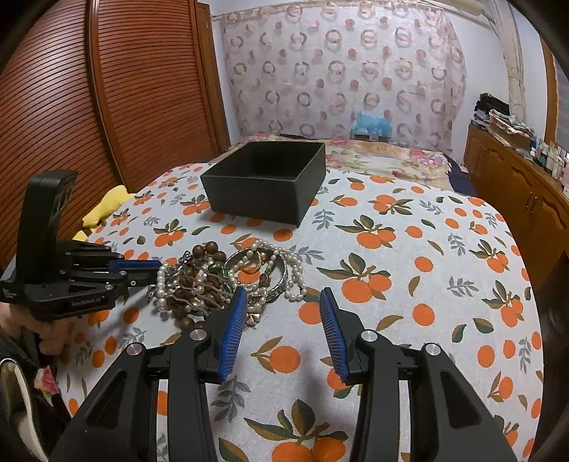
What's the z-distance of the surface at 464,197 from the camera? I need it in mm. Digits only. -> 253
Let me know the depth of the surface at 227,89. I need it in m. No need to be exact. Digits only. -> 1.86
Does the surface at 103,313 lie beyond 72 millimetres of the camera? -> Yes.
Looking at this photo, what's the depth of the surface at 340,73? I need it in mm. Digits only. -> 1486
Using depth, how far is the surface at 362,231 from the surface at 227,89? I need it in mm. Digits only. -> 2368
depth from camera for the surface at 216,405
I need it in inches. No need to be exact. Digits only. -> 4
